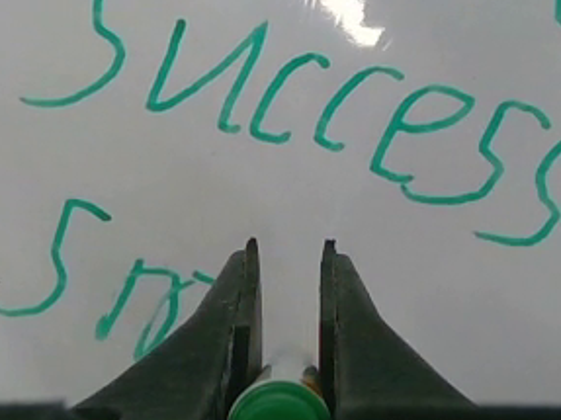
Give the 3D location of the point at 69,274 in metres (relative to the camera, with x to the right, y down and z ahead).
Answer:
(-0.066, 0.020, 0.245)

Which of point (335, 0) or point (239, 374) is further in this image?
point (335, 0)

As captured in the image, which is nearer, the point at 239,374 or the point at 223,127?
the point at 239,374

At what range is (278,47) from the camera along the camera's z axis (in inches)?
8.54

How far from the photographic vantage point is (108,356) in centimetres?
25.0

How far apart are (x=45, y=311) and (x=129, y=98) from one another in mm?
75

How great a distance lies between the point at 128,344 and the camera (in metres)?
0.248

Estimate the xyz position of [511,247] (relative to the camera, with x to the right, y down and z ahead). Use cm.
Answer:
(6.7, 1.1, 22.0)

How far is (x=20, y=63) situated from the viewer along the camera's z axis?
23.1 cm

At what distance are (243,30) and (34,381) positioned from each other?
133 mm

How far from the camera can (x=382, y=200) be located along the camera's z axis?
0.731ft

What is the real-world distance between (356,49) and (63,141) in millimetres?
93

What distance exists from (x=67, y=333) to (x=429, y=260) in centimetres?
11.7

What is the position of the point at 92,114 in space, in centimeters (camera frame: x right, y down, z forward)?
(-5.6, -2.9, 23.1)

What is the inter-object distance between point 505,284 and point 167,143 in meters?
0.108

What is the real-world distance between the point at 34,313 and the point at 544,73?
0.172 metres

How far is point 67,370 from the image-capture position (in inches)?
9.98

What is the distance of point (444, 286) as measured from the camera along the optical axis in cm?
22.6

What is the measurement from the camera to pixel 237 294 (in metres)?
0.130

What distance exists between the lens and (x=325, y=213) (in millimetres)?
227
